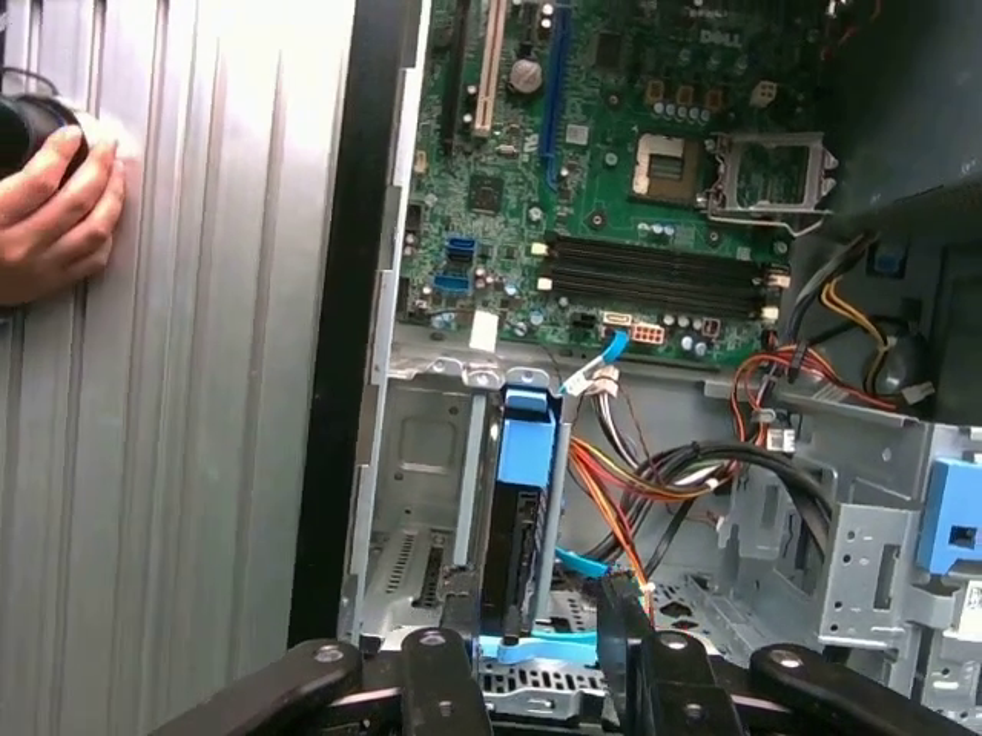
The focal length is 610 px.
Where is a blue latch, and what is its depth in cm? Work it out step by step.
Location: (523, 460)
Endpoints: (523, 485), (533, 390)
Span in pixels = sqrt((533 - 523)^2 + (485 - 390)^2) = 96 px
Actual span: about 4.1 cm
Distance = focal length * actual span / span in pixels = 610 * 4.1 / 96 = 26.1 cm
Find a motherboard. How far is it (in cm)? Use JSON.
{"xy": [622, 167], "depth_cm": 38.7}
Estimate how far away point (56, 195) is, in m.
0.356
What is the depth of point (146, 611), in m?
0.417
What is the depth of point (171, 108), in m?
0.393
